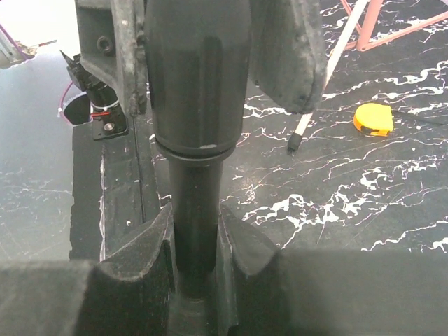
**distance from camera to the thin pole? Roughly is fine. Write numbers in words.**
Ten centimetres

